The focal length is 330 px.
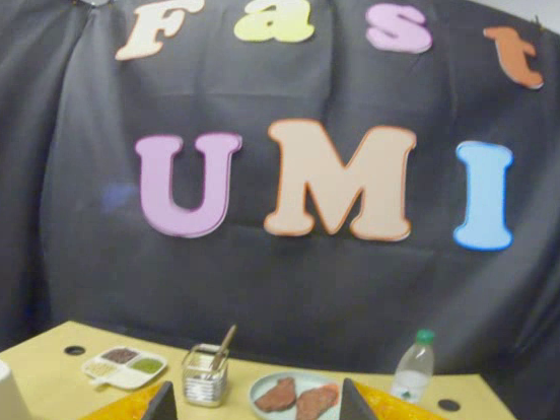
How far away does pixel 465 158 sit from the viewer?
0.719 metres

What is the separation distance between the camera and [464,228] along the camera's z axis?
2.335ft

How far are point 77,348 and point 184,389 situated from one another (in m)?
0.304

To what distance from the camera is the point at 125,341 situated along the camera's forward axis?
0.673 meters

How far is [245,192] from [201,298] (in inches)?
12.71

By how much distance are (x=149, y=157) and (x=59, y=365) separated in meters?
0.618

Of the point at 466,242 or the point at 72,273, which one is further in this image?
the point at 72,273

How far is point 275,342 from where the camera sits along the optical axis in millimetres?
758

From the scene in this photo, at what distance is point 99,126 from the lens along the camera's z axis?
857 millimetres

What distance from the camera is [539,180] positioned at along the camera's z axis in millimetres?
683

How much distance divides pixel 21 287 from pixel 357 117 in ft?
3.479

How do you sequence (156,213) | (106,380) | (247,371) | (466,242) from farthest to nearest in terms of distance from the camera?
(156,213), (466,242), (247,371), (106,380)

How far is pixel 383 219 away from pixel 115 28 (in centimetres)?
110.0

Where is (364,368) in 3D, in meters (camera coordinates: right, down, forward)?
(0.220, 0.446, 0.723)

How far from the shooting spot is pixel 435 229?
2.369 ft

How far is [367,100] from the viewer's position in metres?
0.757

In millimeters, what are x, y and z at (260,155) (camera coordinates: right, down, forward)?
(-46, -149, 782)

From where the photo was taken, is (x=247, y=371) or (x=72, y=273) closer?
(x=247, y=371)

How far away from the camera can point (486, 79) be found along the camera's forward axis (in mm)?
715

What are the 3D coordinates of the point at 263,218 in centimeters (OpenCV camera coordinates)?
(-3.9, 2.2, 77.5)

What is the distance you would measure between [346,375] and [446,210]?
0.495 meters

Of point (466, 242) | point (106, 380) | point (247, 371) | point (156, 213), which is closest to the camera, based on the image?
point (106, 380)
